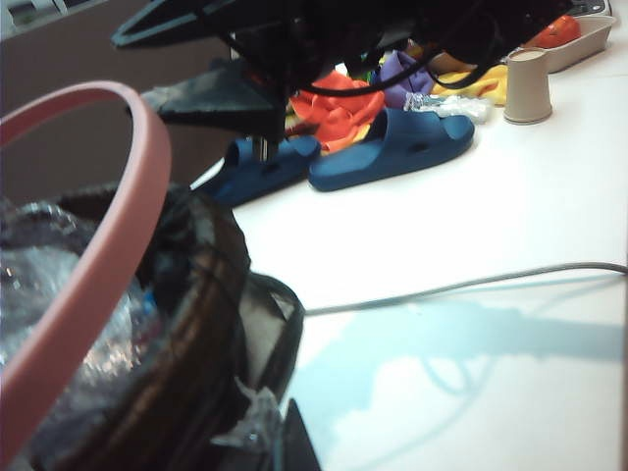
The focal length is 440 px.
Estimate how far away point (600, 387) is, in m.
0.365
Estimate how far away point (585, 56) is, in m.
0.868
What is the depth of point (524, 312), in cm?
44.4
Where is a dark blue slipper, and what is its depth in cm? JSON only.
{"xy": [404, 141], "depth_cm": 69.9}
